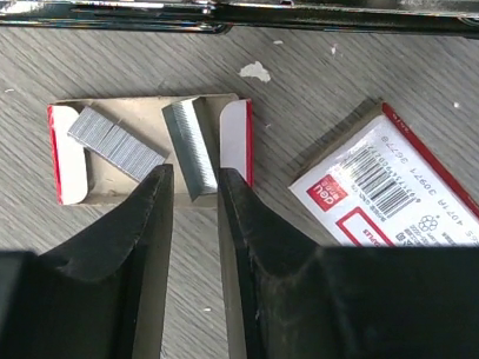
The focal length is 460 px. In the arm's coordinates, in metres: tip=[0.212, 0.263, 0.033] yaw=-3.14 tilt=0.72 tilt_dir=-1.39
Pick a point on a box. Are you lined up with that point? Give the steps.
Box: pixel (378, 190)
Spot straight below the gripper: (201, 164)
Error right in the picture ≈ 0.059 m
Error up in the picture ≈ -0.005 m
Picture right, in the arm's axes = (cos(yaw), sin(yaw)) = (cos(-3.14), sin(-3.14)) = (-1.000, -0.002)
Picture up, in the arm's axes = (-sin(yaw), cos(yaw)) = (0.002, -1.000)
Move = error right × picture right + error up × picture up = 0.059 × (-1.000, -0.002) + (-0.005) × (0.002, -1.000) = (-0.059, 0.005) m
Goal = tip + move = (0.212, 0.263) + (-0.059, 0.005) = (0.153, 0.268) m
Distance to move = √((-0.059)² + 0.005²) = 0.059 m
Lined up (within 0.02 m)? 0.059 ≥ 0.02, so no
